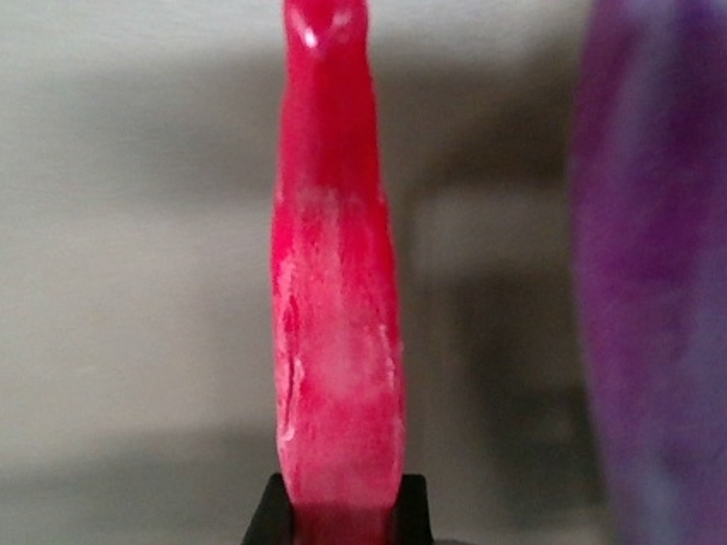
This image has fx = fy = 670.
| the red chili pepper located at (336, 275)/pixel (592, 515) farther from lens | Pixel (592, 515) |
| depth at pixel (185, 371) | 15.8 cm |
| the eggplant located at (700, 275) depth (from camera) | 10.8 cm |
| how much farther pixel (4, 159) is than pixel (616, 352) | 2.5 cm |
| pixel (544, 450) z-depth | 16.3 cm |
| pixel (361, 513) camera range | 12.7 cm |
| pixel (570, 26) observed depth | 13.0 cm |
